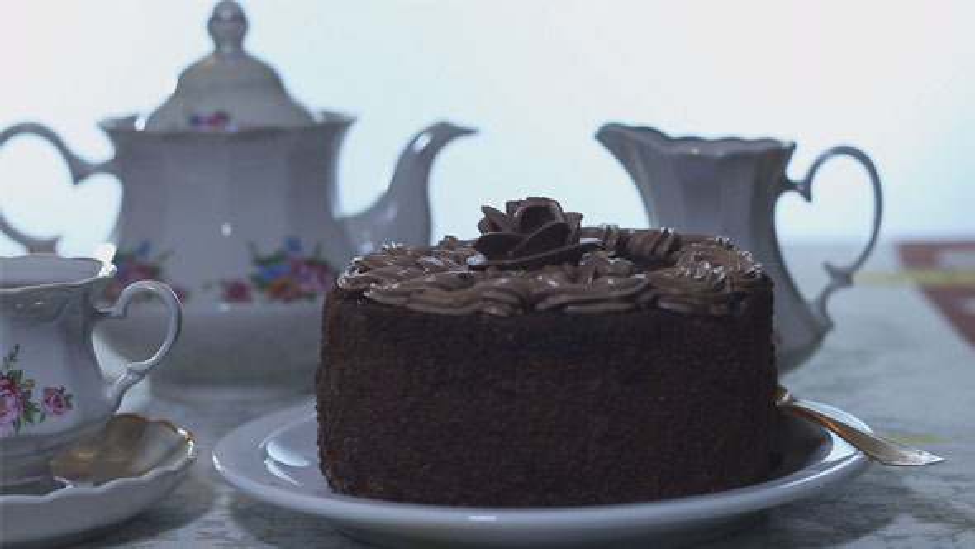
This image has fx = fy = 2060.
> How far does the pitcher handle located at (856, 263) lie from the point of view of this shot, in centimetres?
Roughly 94.1 centimetres.
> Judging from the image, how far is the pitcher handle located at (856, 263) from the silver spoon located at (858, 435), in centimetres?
roughly 21.0 centimetres
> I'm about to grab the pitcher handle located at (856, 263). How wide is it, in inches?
Roughly 1.8 inches.
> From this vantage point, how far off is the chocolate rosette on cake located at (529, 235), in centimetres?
Its depth is about 74.0 centimetres.
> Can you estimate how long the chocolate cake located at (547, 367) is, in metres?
I'd guess 0.153 metres.
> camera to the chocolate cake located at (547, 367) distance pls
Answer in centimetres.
Depth: 67.8 centimetres.
